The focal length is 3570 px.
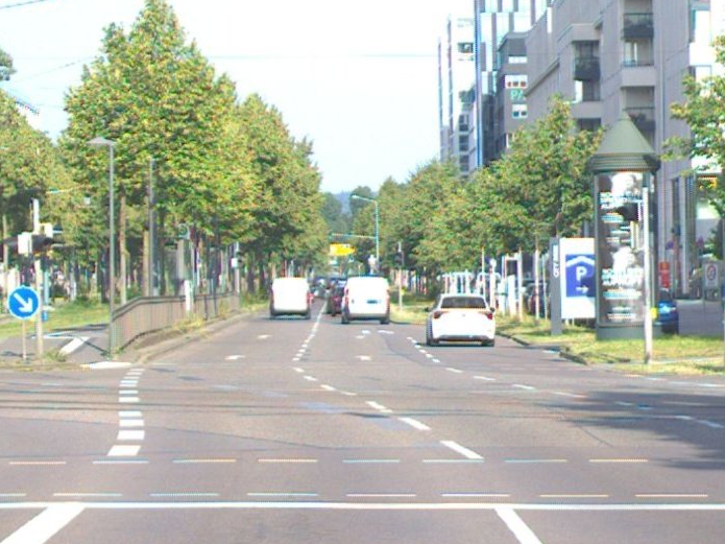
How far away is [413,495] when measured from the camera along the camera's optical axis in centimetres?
2603

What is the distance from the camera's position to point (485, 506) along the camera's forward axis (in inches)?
976

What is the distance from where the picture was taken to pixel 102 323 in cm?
6753

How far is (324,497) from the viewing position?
83.7 ft

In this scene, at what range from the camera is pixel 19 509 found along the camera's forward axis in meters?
24.4

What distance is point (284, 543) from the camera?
21201 mm

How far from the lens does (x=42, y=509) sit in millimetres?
24455

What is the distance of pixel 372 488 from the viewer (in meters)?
26.9

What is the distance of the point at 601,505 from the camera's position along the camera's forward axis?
24848 millimetres

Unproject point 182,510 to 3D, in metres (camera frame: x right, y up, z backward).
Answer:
(-1.23, -1.61, -24.38)
